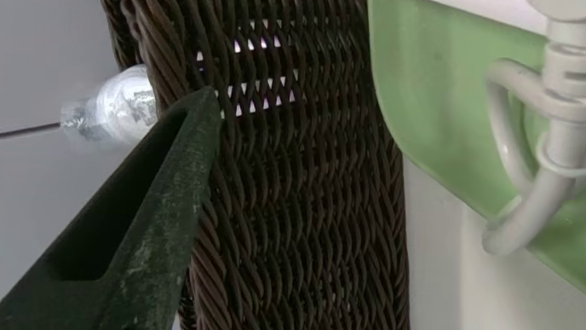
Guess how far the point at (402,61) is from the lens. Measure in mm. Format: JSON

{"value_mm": 178}

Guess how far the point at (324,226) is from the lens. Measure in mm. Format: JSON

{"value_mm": 247}

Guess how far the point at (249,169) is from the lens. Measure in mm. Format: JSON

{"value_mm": 211}

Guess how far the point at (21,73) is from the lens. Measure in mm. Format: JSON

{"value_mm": 339}

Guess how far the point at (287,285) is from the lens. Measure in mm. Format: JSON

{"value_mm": 241}

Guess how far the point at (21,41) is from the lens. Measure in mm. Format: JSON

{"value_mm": 332}

